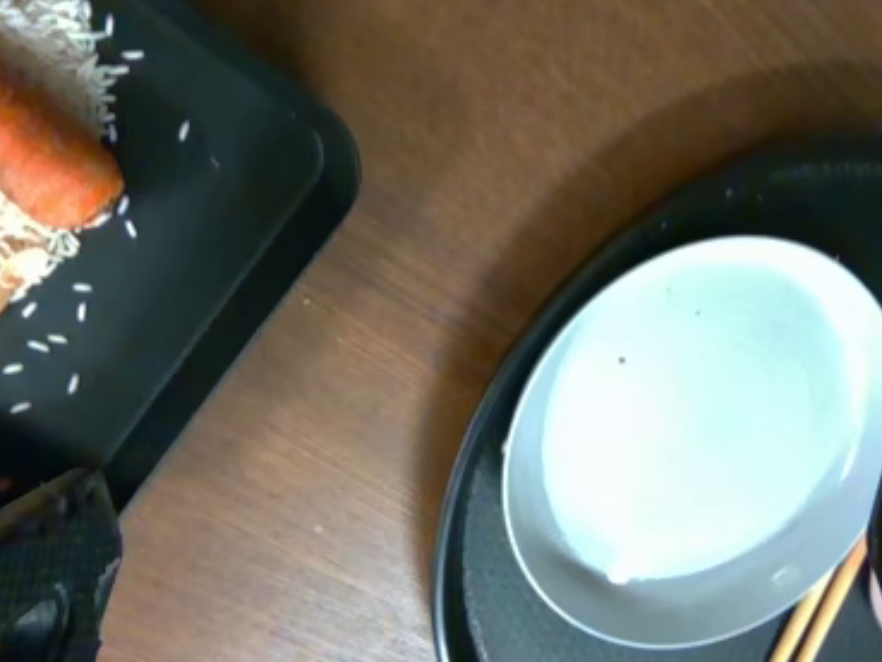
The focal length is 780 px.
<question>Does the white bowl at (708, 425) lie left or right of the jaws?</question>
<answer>Right</answer>
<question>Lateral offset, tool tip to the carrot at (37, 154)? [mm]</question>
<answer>135 mm to the left</answer>
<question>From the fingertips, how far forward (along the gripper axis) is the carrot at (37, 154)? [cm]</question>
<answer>~14.2 cm</answer>
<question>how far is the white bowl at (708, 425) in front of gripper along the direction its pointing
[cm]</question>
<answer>~20.1 cm</answer>
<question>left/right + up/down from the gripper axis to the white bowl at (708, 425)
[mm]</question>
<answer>92 mm to the right, 155 mm down</answer>
